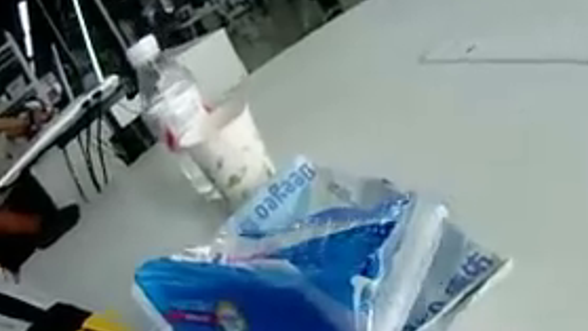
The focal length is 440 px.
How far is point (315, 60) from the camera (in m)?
0.716
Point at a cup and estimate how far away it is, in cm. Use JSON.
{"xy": [226, 146], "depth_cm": 34.6}
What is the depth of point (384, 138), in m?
0.390
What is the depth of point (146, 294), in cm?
18.2
